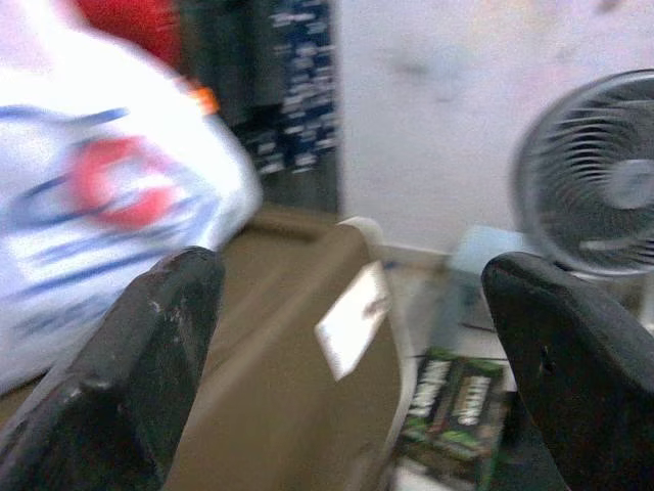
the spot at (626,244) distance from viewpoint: 21.7in
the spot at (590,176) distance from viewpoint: 20.9in
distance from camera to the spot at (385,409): 14.5in
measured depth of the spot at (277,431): 9.6in
